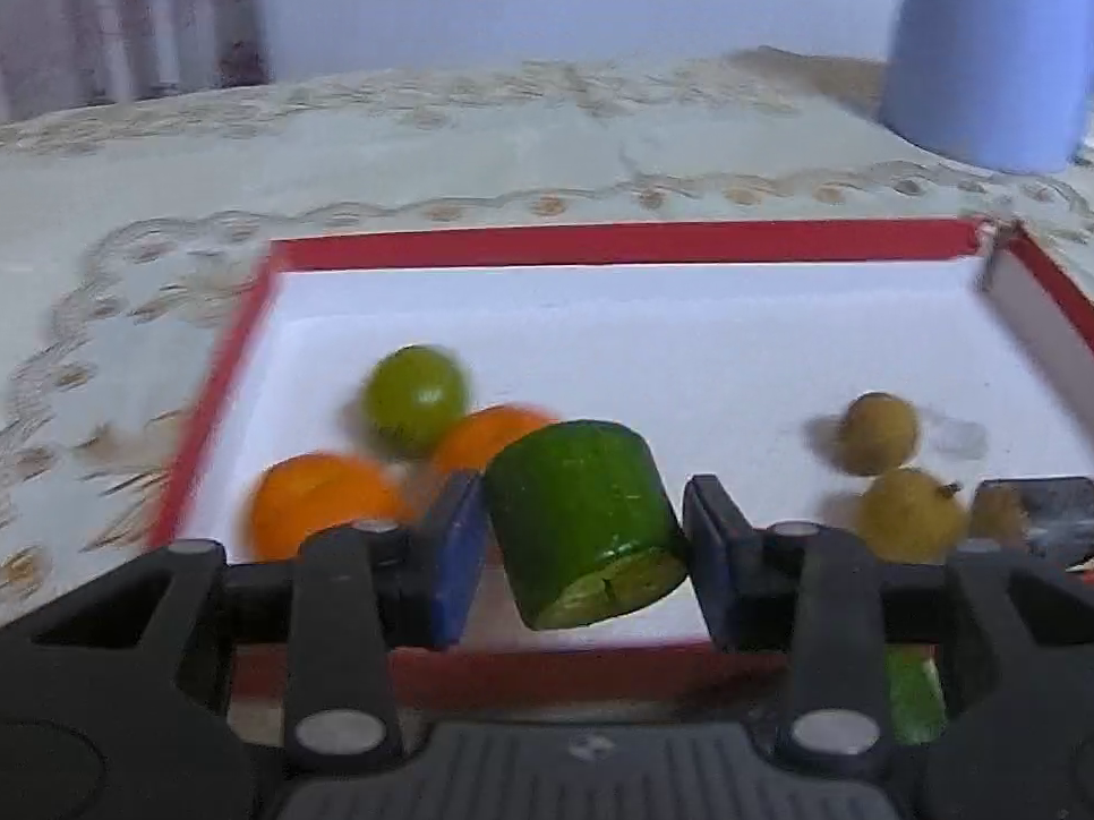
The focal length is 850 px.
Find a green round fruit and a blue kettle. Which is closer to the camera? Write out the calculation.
Green round fruit: pixel (415, 398), depth ≈ 24.6 cm
Blue kettle: pixel (999, 50), depth ≈ 47.7 cm
Depths: 24.6 < 47.7
Answer: green round fruit
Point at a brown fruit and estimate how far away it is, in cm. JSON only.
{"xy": [880, 428], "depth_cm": 25.2}
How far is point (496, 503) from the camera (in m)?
0.142
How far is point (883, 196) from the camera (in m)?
0.446
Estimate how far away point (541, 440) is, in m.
0.144
